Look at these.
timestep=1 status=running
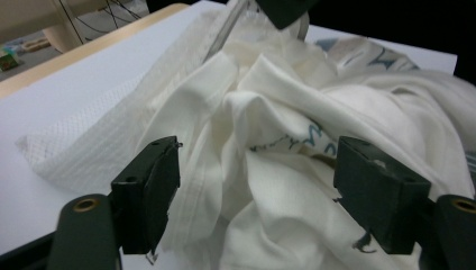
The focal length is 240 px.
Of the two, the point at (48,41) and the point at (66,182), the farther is the point at (48,41).
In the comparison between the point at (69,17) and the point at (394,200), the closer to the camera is the point at (394,200).
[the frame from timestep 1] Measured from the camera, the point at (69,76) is 37.1cm away.
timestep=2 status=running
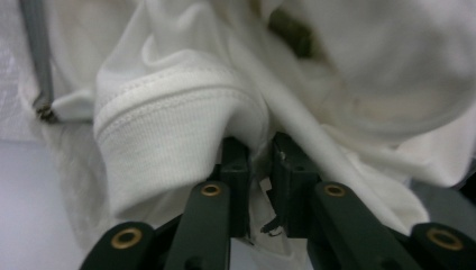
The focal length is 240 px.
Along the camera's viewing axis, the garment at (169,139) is 7.8cm out.
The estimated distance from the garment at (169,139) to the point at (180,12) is 4.6cm.
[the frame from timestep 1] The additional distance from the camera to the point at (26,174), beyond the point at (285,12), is 11.7cm.
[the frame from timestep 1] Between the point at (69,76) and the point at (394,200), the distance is 44.3cm.
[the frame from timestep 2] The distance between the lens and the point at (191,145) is 7.9cm.
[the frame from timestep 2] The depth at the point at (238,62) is 9.0cm.
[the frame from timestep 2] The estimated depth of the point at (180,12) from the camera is 8.6cm.
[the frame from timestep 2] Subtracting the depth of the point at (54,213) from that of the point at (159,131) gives -6.2cm.
